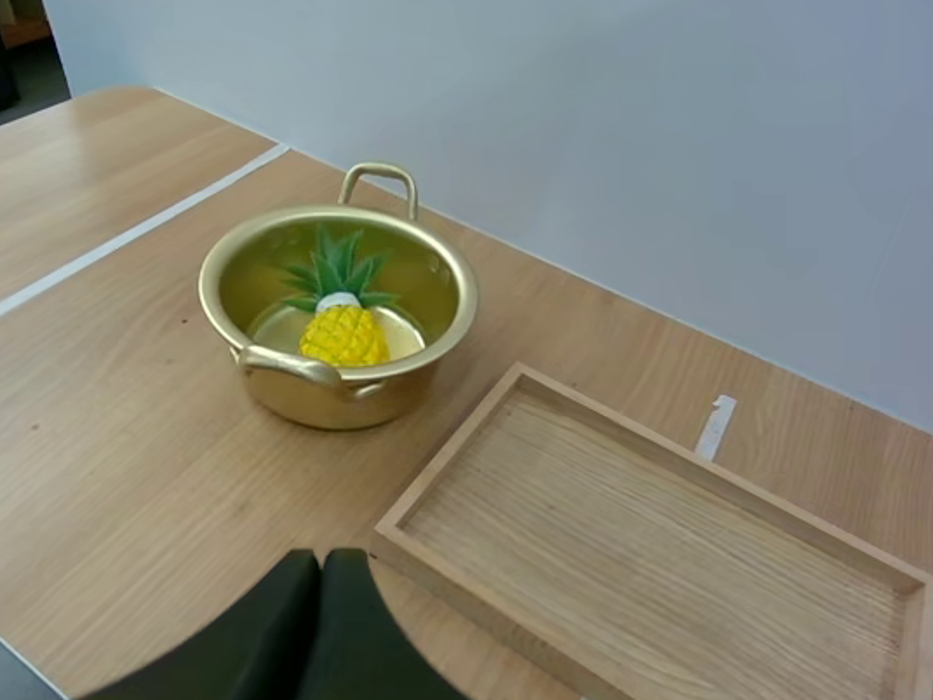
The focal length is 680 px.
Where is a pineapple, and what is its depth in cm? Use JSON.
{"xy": [345, 335], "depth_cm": 39.1}
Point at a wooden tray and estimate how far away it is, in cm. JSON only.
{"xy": [763, 641], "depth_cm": 34.2}
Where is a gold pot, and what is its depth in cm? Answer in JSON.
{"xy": [244, 288], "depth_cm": 44.1}
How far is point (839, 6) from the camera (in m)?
0.359
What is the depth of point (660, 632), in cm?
34.1
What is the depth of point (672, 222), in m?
0.483
